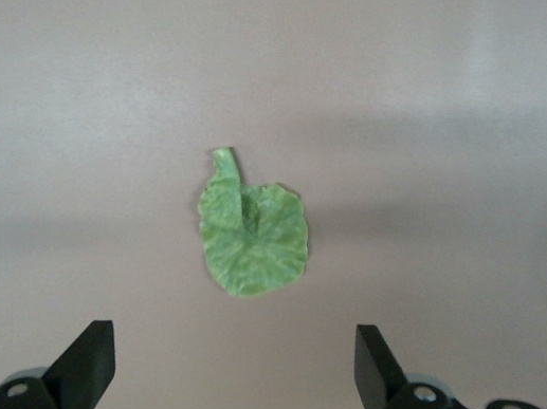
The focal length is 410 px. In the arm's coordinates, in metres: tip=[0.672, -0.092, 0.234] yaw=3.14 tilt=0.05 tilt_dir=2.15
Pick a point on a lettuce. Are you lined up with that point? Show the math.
Lettuce: at (252, 239)
Where the gripper would land: (243, 223)
Gap right in the image ≈ 0.008 m
Gap up in the image ≈ -0.018 m
Image right, in the arm's axes = (cos(yaw), sin(yaw)) = (cos(3.14), sin(3.14)) = (-1.000, 0.002)
Image up, in the arm's axes = (-sin(yaw), cos(yaw)) = (-0.002, -1.000)
Move = gap right × image right + gap up × image up = 0.008 × (-1.000, 0.002) + (-0.018) × (-0.002, -1.000) = (-0.008, 0.018) m
Goal = tip + move = (0.672, -0.092) + (-0.008, 0.018) = (0.664, -0.074) m
Length of the move = √((-0.008)² + 0.018²) = 0.01970 m
Lined up (within 0.02 m)? 0.01970 < 0.02, so yes
